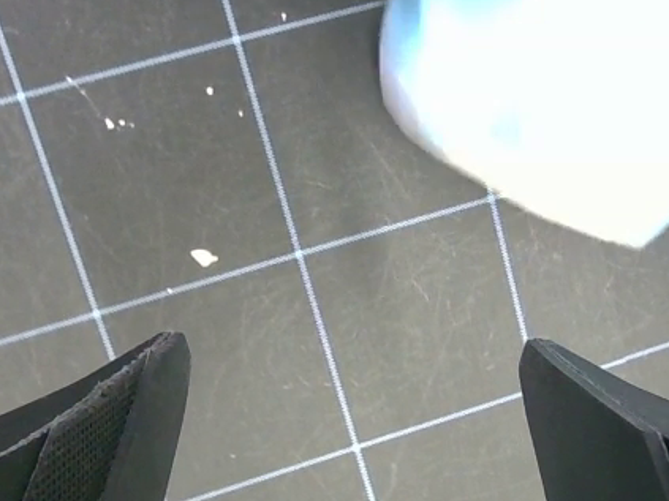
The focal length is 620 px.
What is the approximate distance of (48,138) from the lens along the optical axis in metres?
0.304

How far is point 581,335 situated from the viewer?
0.334m

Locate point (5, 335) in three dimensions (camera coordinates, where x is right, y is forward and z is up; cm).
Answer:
(-16.1, 31.0, -4.2)

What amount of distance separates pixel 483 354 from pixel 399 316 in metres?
0.051

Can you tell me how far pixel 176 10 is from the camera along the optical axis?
30.4cm

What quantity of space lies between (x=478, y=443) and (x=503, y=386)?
35mm

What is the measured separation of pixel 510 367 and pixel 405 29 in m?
0.183

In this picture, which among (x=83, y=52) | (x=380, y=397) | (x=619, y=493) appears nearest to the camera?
(x=619, y=493)

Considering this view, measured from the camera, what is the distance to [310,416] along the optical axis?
32.5 centimetres

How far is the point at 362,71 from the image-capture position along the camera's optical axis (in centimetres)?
31.3

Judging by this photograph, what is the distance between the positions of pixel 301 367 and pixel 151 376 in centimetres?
20.1

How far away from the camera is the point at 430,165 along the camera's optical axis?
32.0 cm

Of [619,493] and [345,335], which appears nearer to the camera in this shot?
[619,493]

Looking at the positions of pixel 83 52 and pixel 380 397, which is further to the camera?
pixel 380 397

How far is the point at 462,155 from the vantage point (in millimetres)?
315

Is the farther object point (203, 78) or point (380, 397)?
point (380, 397)

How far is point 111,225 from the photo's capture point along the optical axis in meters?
0.309

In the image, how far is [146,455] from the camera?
0.122 meters

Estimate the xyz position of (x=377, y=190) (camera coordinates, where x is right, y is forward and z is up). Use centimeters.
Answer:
(2.2, 31.8, 3.0)

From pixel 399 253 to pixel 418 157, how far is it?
5.0 centimetres

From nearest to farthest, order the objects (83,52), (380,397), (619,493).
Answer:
(619,493)
(83,52)
(380,397)

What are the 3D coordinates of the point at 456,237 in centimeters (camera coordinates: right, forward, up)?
(6.4, 32.4, 0.6)

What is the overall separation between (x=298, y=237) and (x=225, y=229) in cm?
3.6
